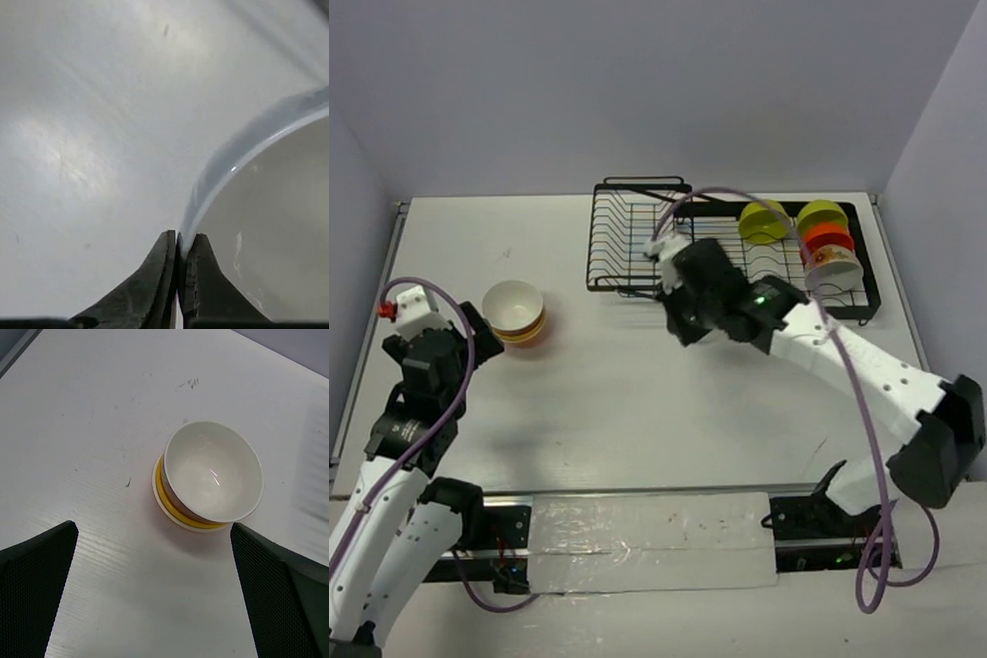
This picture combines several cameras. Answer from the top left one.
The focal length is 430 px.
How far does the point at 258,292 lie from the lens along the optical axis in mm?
160

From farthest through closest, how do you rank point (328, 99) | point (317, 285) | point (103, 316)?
point (317, 285) → point (328, 99) → point (103, 316)

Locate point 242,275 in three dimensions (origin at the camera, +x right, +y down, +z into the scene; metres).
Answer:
(0.029, 0.042, 0.158)

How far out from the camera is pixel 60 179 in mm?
348

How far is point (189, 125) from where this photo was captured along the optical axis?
0.33m

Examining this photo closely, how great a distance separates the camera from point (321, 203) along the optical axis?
154 millimetres

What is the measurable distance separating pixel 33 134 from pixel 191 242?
0.25 meters

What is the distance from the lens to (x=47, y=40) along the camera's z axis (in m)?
0.34

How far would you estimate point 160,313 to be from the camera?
0.08 meters

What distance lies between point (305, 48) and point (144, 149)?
0.473 ft

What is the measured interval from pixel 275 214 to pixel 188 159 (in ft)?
0.60

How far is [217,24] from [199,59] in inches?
1.13

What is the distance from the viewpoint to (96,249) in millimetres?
348

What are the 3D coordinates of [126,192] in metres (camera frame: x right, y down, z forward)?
(-0.029, 0.022, 0.342)

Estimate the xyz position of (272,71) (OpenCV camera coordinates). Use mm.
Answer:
(82, -70, 322)

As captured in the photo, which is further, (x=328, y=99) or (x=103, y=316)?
(x=328, y=99)

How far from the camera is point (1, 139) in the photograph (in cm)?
35.1

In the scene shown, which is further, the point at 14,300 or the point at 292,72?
the point at 14,300

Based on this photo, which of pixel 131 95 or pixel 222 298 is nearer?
pixel 222 298

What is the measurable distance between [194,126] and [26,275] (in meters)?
0.18

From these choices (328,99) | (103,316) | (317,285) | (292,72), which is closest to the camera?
(103,316)

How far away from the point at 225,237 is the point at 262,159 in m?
0.03

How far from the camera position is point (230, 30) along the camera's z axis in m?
0.32
